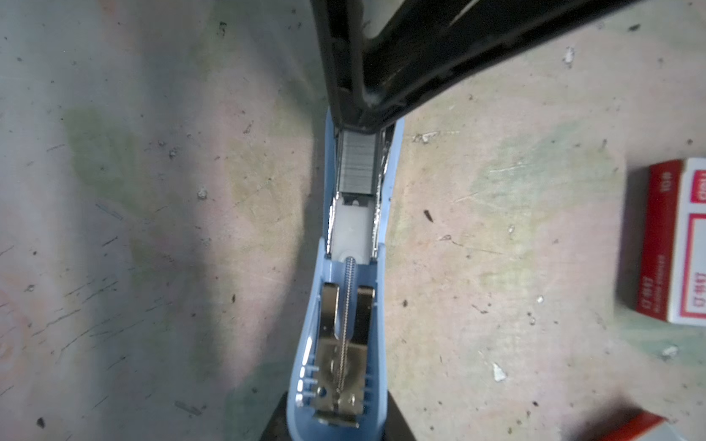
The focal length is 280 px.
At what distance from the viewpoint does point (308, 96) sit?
112 millimetres

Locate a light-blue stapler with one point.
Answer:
[336,311]

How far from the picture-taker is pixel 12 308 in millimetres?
114

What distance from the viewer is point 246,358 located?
11.3 cm

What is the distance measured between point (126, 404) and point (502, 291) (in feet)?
0.54

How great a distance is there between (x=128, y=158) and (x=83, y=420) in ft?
0.36

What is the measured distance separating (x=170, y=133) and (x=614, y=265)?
0.18 m

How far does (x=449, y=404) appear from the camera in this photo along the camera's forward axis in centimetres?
11.4

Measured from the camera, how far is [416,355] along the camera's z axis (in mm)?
114

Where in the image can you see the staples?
(358, 167)

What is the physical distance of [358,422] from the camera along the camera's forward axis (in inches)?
2.99

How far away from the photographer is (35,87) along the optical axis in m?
0.11

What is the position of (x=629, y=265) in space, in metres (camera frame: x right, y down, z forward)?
(0.103, 0.016, 0.114)

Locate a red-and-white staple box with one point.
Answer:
[693, 242]

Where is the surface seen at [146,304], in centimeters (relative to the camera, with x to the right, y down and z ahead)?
(-8.8, 3.3, 11.3)

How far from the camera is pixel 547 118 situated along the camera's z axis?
113 mm

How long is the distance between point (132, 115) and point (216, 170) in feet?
0.13
